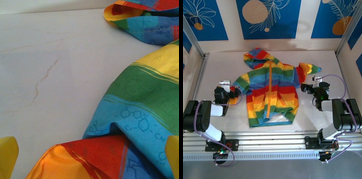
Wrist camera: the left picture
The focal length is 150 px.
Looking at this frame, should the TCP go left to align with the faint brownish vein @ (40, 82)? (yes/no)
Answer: Yes
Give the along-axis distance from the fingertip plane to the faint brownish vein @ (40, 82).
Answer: Around 13.6 centimetres
